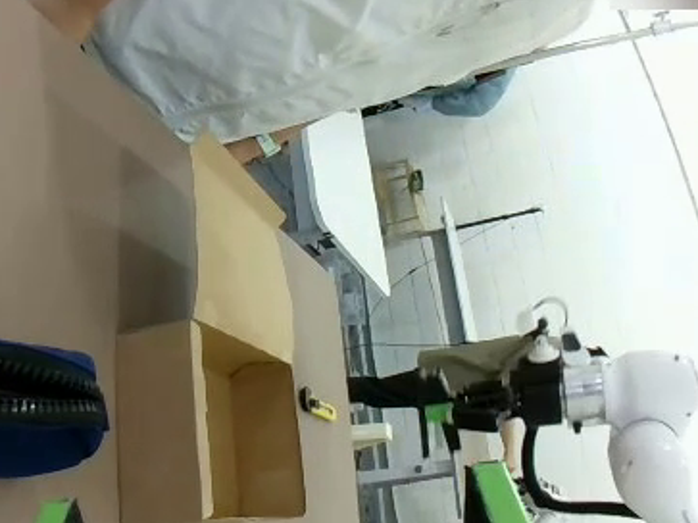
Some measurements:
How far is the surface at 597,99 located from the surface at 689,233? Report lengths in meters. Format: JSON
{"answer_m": 1.11}

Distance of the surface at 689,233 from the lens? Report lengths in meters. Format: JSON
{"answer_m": 4.03}

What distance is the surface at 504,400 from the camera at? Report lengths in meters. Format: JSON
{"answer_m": 0.85}

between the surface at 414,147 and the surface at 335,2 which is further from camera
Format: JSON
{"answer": "surface at 414,147"}

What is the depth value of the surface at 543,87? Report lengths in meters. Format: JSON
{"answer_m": 4.62}

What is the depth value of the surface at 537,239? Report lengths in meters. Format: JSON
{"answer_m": 4.34}

